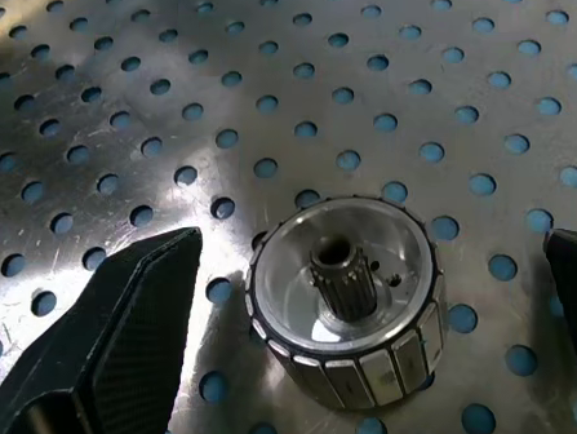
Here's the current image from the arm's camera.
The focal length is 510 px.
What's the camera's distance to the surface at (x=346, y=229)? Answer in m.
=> The surface at (x=346, y=229) sits about 0.097 m away.
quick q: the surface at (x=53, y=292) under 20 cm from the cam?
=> Yep.
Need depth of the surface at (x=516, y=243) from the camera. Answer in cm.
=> 10.9 cm from the camera.
